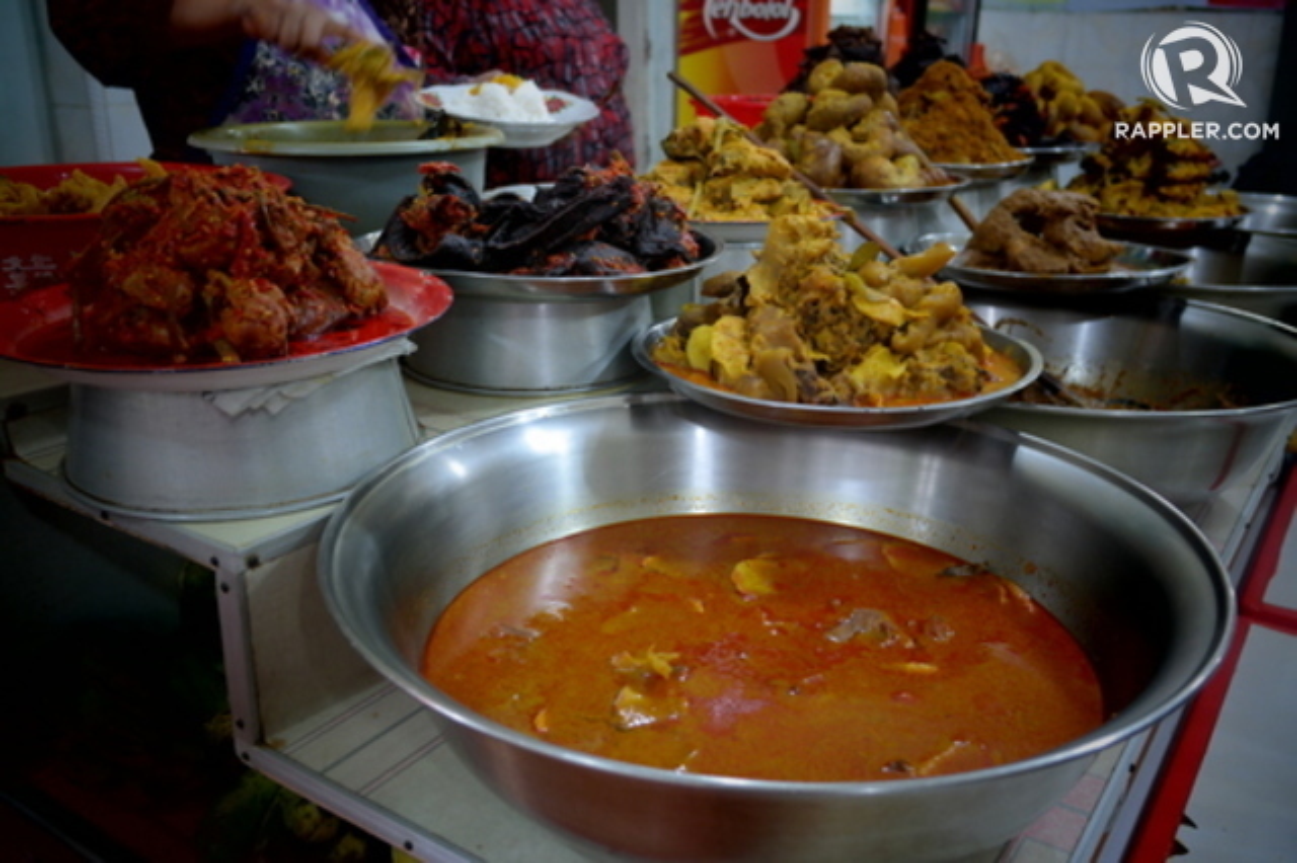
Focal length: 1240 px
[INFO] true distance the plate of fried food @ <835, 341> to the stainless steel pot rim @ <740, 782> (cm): 45.3
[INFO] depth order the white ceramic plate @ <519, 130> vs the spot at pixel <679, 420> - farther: white ceramic plate @ <519, 130>
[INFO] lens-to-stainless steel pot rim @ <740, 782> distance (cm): 58.5
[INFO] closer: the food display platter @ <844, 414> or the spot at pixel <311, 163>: food display platter @ <844, 414>
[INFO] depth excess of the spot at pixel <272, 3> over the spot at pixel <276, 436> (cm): 28.7
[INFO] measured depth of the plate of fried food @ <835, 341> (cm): 95.8
